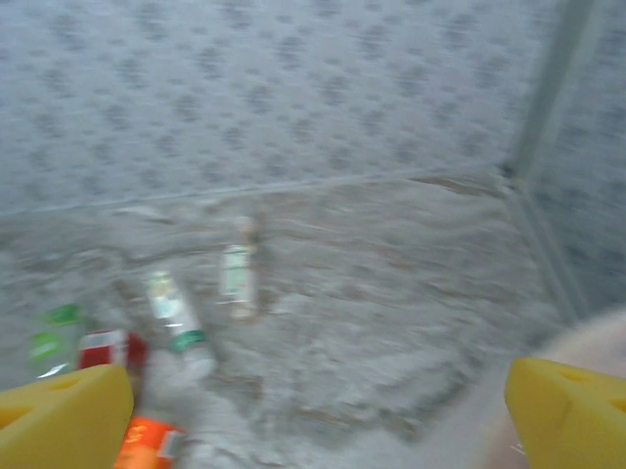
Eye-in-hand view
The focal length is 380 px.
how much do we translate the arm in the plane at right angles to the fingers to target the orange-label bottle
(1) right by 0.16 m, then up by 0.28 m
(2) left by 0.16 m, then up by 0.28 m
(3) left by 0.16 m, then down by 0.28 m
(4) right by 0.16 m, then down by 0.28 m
3
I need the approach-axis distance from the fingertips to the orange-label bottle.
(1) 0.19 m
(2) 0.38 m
1
